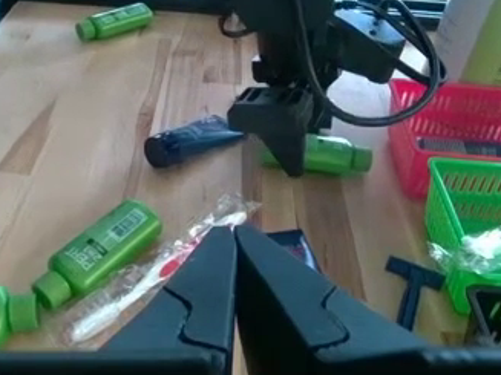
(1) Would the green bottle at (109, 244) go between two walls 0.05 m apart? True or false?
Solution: True.
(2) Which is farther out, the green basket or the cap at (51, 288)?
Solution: The green basket, by depth.
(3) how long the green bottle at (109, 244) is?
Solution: I'd put the green bottle at (109, 244) at 0.097 m.
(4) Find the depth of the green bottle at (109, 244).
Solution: Approximately 0.339 m.
